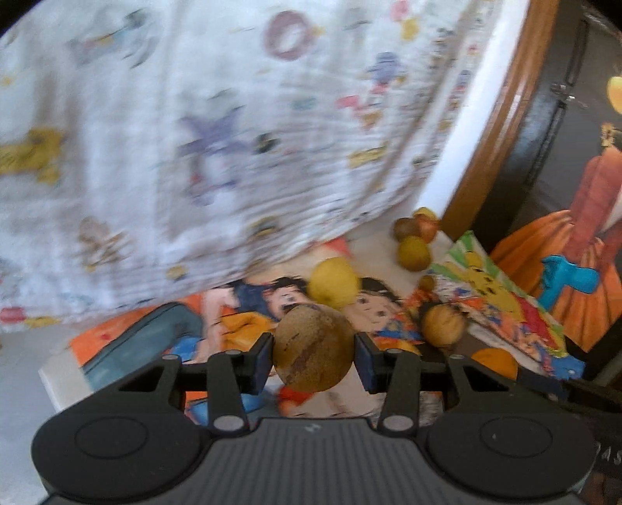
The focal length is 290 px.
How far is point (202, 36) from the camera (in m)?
0.098
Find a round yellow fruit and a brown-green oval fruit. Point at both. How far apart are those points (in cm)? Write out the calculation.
Round yellow fruit: at (333, 286), depth: about 28.1 cm
Brown-green oval fruit: at (314, 337), depth: about 12.9 cm
Gap across the image: about 2.4 cm
Depth gap = 28.1 - 12.9 = 15.2 cm
Total distance = sqrt(gap across the image^2 + depth gap^2) = sqrt(2.4^2 + 15.2^2) = 15.4 cm
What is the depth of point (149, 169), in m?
0.127
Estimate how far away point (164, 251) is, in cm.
16.3
